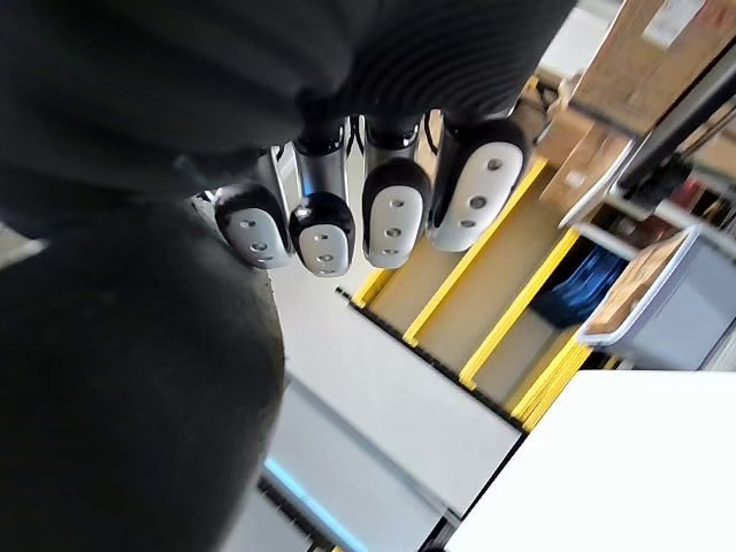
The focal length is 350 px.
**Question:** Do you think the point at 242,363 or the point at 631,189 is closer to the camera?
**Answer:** The point at 242,363

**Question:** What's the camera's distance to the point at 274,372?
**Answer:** ~92 mm

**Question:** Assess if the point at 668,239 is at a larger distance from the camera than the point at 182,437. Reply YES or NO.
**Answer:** YES

